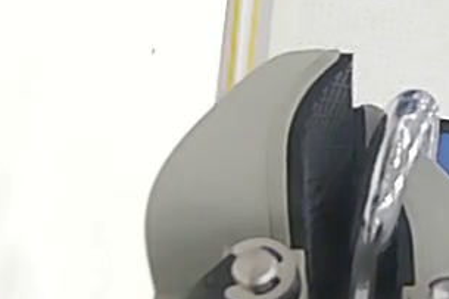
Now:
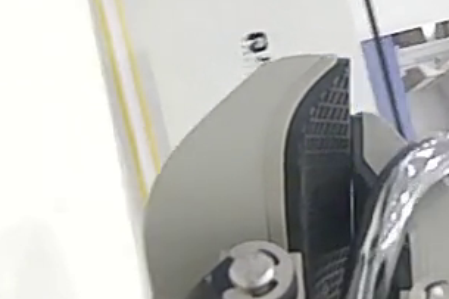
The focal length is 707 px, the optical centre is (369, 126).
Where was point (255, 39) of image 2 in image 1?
out of view
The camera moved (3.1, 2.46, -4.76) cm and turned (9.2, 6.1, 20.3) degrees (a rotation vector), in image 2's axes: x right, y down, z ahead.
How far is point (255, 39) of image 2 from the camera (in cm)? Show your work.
Same point in image 1: out of view, so can't triangulate
Depth by eye ≈ 314.6 cm
